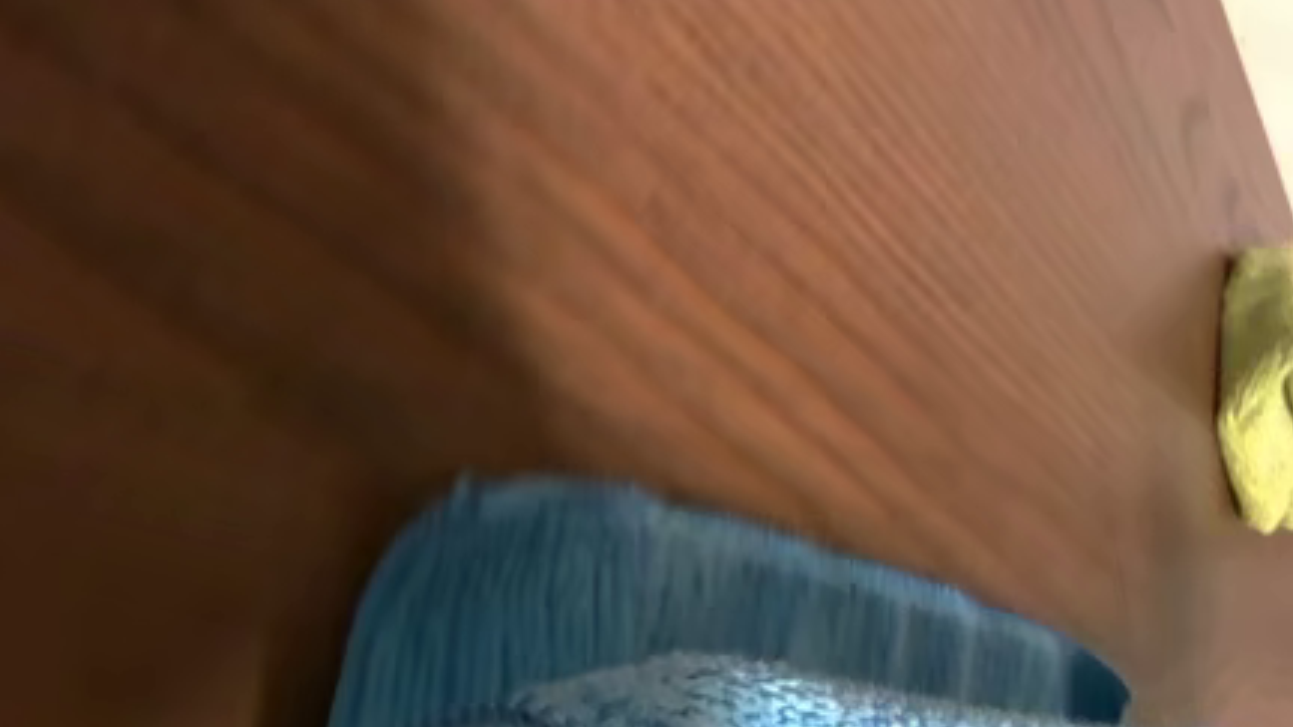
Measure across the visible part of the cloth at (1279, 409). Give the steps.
True size ≈ 14.9 cm
Endpoints: (1277, 528), (1283, 250)
Size in pixels = √((1283 - 1277)² + (528 - 250)²) = 278 px
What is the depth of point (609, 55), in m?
0.163
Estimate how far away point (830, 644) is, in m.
0.211
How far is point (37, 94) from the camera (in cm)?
10.1
